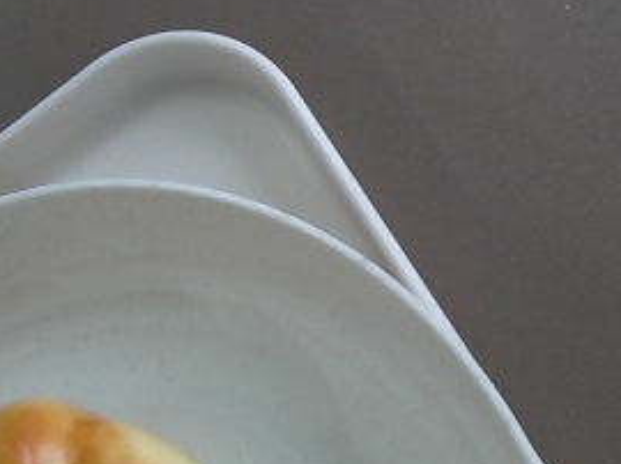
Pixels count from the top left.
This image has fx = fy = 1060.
Roughly how far is the surface at (527, 391) from the surface at (424, 366) in the actual scene? Tell me briefly.
Answer: I'd say 2.1 centimetres.
Roughly how far is the surface at (21, 439) from the surface at (484, 132) in the actual scene? Tell me briefly.
Answer: I'd say 10.9 centimetres.
Roughly how far is the surface at (617, 88) from the surface at (26, 240) in the actual scene? Tell me briefly.
Answer: I'd say 13.0 centimetres.
Could you estimate how far the surface at (26, 240) is from the camera? Tell me briefly.
Answer: Its depth is about 23.9 centimetres.
Let me know the depth of the surface at (484, 132). Tell me briefly.
Answer: It's 22.1 centimetres away.
